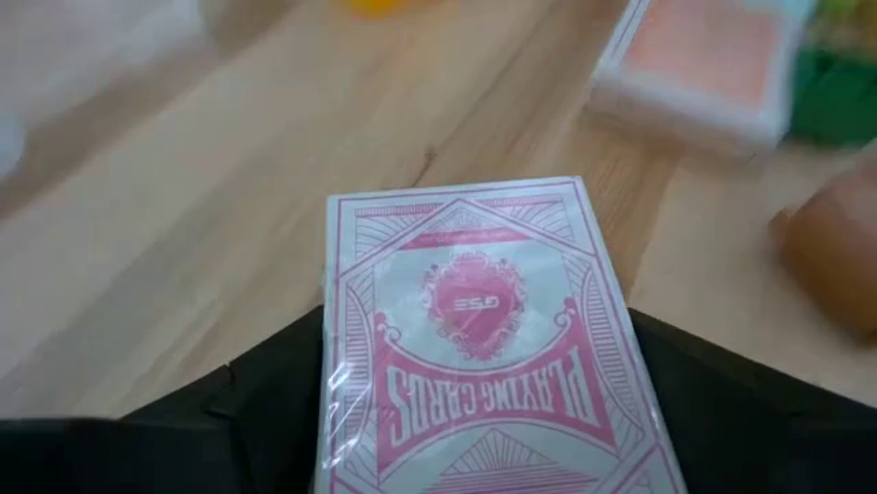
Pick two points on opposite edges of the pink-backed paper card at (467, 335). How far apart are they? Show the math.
Real span ≈ 6.3 cm
Edge pixels: (325, 335), (633, 335)
Span in pixels = 633 - 325 = 308 px
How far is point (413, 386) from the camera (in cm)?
8.3
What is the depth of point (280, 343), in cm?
8.1
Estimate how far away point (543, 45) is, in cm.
19.8
